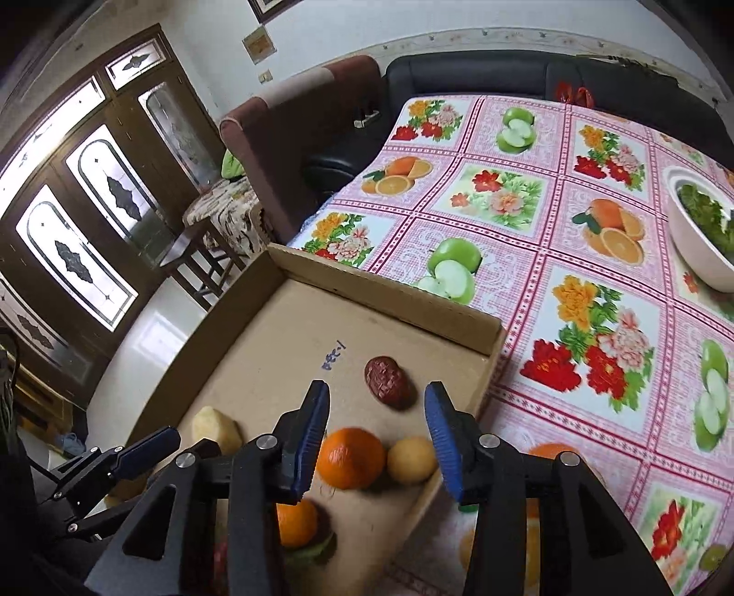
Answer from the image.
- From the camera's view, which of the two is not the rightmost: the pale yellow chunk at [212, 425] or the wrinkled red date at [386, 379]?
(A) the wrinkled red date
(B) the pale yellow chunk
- B
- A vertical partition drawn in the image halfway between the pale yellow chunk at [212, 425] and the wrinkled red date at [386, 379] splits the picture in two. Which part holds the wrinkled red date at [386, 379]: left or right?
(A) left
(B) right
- B
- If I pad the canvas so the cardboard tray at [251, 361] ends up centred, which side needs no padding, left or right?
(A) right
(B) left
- A
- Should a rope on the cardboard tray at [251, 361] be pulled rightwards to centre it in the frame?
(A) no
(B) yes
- B
